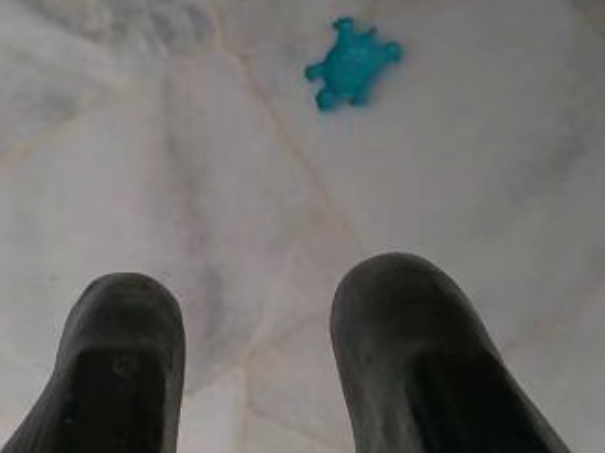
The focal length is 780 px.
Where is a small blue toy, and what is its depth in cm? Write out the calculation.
Location: (352, 62)
Edges: (323, 112), (374, 29)
Size in pixels = sqrt((374 - 323)^2 + (112 - 29)^2) = 97 px
True size: about 9.6 cm
Distance from the camera = focal length * true size / size in pixels = 780 * 9.6 / 97 = 77.2 cm
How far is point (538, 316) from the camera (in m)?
0.685
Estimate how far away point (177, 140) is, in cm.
78.6
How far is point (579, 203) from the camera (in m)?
0.701
